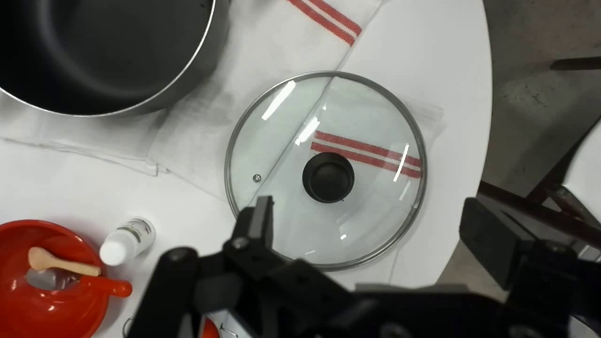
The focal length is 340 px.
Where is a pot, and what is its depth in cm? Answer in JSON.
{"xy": [105, 57], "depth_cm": 40.3}
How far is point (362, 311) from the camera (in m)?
0.078
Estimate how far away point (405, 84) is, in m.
0.420
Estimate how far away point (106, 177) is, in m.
0.427
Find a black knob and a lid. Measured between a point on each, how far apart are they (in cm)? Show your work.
Black knob: at (328, 172), depth ≈ 37.1 cm
Lid: at (313, 137), depth ≈ 42.5 cm
Difference in the image plane ≈ 4.5 cm
Depth difference = 42.5 − 37.1 = 5.4 cm
Total distance = √(difference in the image plane² + depth difference²) = √(4.5² + 5.4²) = 7.0 cm
